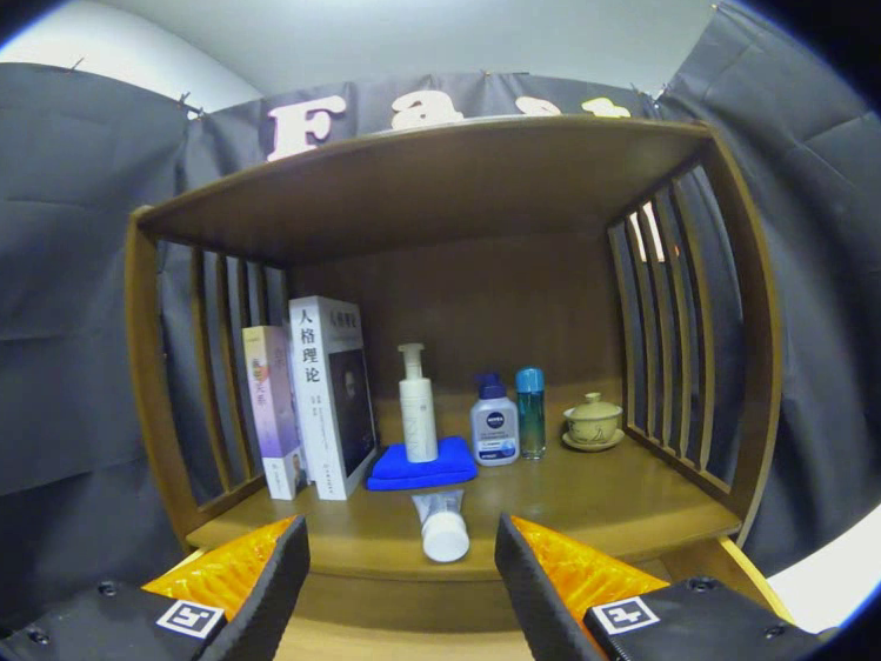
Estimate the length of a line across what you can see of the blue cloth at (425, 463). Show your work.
Actual span ≈ 12.6 cm
Edge pixels: (372, 472), (471, 457)
Span in pixels = √((471 - 372)² + (472 - 457)²) = 100 px
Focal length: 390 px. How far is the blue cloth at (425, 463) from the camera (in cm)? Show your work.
Depth = focal length · actual span / span in pixels = 390 · 12.6 / 100 = 49.1 cm
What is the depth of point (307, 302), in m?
0.41
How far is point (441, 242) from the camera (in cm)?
57.3
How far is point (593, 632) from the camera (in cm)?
6.1
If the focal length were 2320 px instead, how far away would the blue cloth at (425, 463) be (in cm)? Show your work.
Depth = focal length · actual span / span in pixels = 2320 · 12.6 / 100 = 292.3 cm
